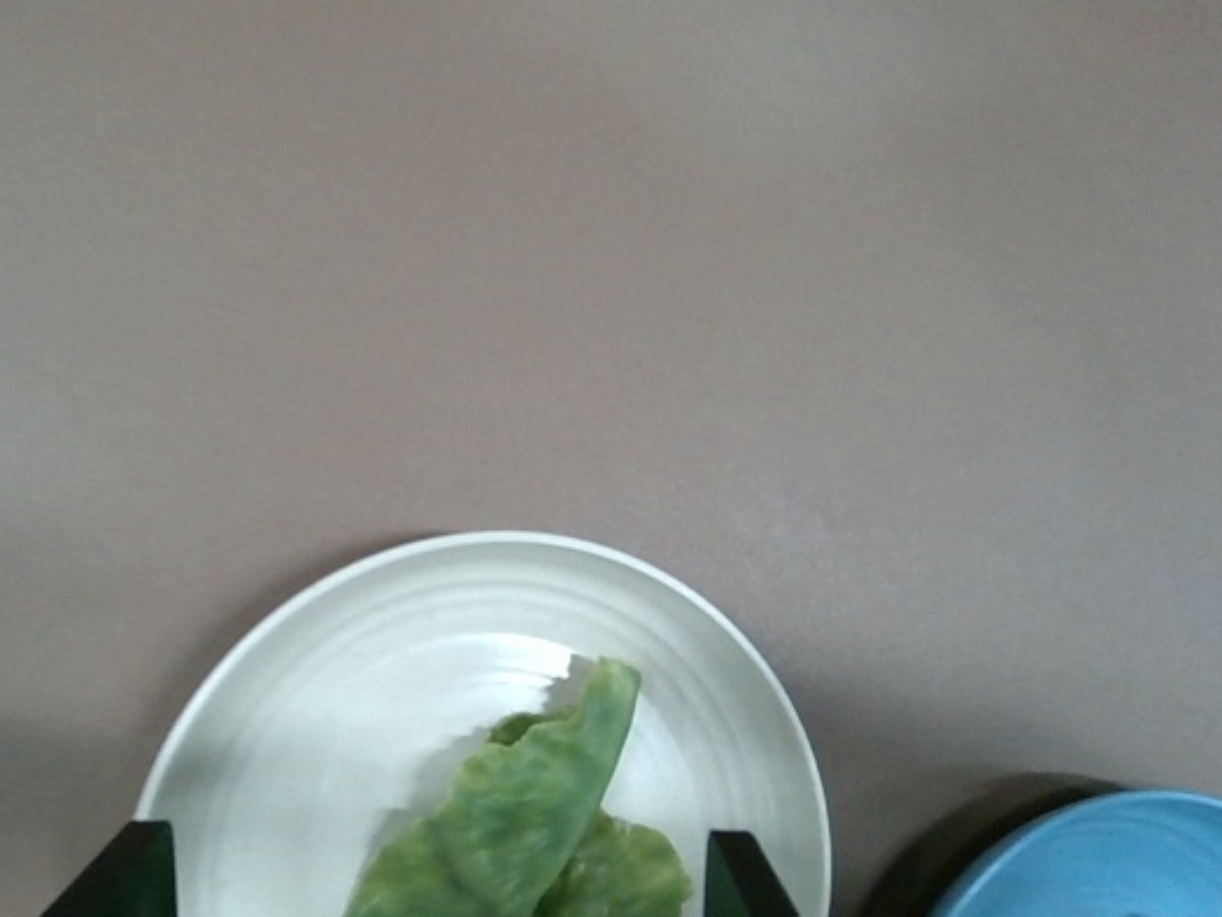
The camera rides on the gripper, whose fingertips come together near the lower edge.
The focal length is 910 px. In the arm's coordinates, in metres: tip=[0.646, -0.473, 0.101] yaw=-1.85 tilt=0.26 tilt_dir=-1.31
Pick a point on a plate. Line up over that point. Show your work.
Plate: at (338, 718)
Spot straight below the gripper: (387, 763)
Offset right in the picture ~ -0.013 m
Offset up in the picture ~ 0.014 m
Picture right, in the arm's axes = (cos(yaw), sin(yaw)) = (cos(-1.85), sin(-1.85)) = (-0.276, -0.961)
Picture up, in the arm's axes = (-sin(yaw), cos(yaw)) = (0.961, -0.276)
Move = offset right * picture right + offset up * picture up = -0.013 * (-0.276, -0.961) + 0.014 * (0.961, -0.276) = (0.017, 0.009) m
New position = tip + move = (0.646, -0.473) + (0.017, 0.009) = (0.663, -0.464) m
Length of the move = sqrt(0.017**2 + 0.009**2) = 0.019 m
Lined up before the move (within 0.02 m)? 0.019 < 0.02, so yes
